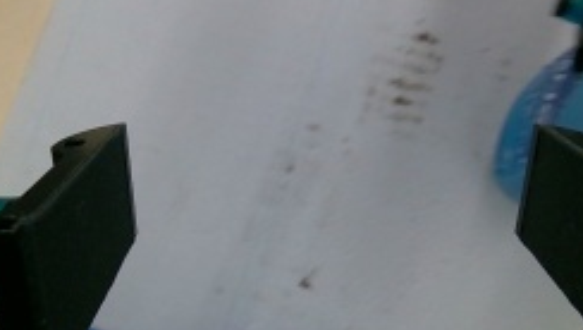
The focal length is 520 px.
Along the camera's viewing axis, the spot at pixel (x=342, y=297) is 341 millimetres out.
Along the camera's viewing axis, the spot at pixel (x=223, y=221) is 352 millimetres out.
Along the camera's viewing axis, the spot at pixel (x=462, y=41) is 343 millimetres out.
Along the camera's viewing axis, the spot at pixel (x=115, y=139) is 98 millimetres out.
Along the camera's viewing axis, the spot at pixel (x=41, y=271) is 72 millimetres out.
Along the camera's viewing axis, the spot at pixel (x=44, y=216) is 72 millimetres out.
